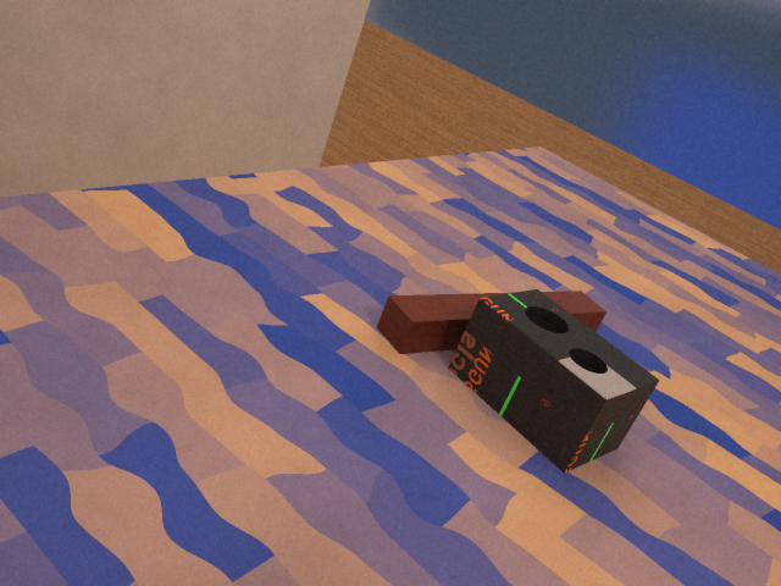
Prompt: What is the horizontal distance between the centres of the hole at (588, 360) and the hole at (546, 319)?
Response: Approx. 0.03 metres.

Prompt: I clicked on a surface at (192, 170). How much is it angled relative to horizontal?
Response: Approx. 90 deg.

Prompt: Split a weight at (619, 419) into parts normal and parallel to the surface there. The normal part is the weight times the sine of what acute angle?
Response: Approx. 0 deg.

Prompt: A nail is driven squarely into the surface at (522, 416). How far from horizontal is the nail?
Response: Approx. 0 deg.

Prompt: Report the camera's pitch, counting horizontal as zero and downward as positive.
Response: Approx. 27 deg.

